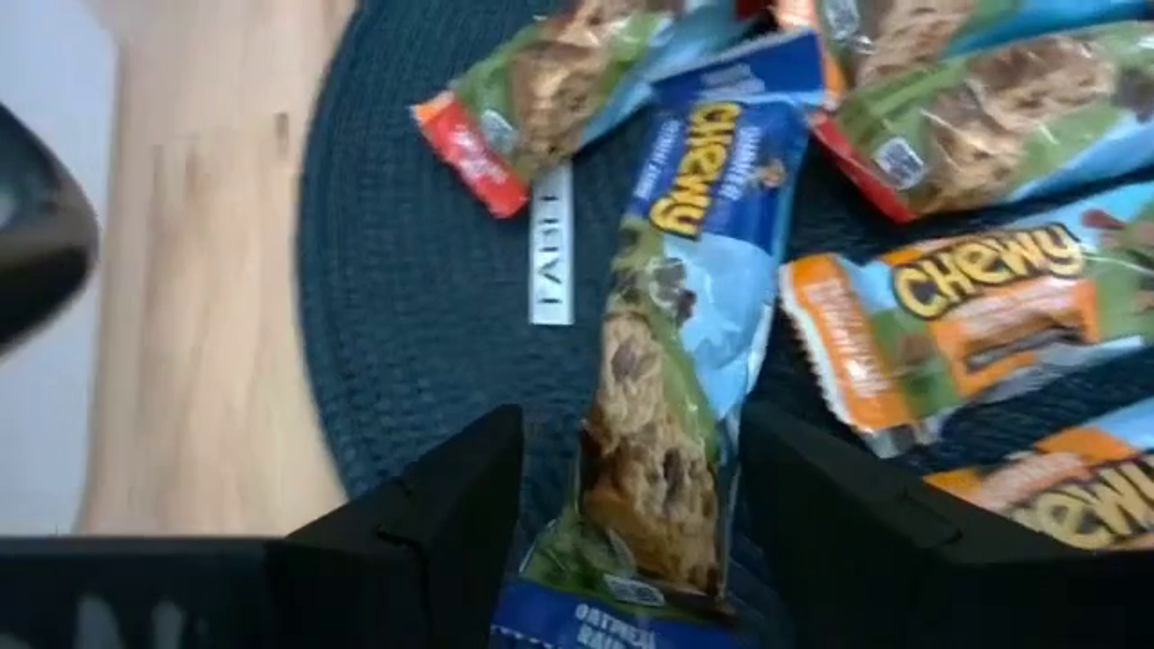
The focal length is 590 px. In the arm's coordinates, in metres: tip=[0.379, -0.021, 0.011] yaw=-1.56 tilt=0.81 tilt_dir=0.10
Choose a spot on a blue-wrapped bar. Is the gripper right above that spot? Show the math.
Blue-wrapped bar: pixel (686, 363)
Where the gripper would land: (635, 432)
Gap right in the picture ≈ 0.010 m
Gap up in the picture ≈ 0.012 m
Picture right, in the arm's axes = (cos(yaw), sin(yaw)) = (cos(-1.56), sin(-1.56)) = (0.011, -1.000)
Picture up, in the arm's axes = (-sin(yaw), cos(yaw)) = (1.000, 0.011)
Move = gap right * picture right + gap up * picture up = 0.010 * (0.011, -1.000) + 0.012 * (1.000, 0.011) = (0.012, -0.010) m
Goal = tip + move = (0.379, -0.021) + (0.012, -0.010) = (0.391, -0.031) m
Length of the move = sqrt(0.012^2 + (-0.010)^2) = 0.016 m
Lined up (within 0.02 m)? 0.016 < 0.02, so yes
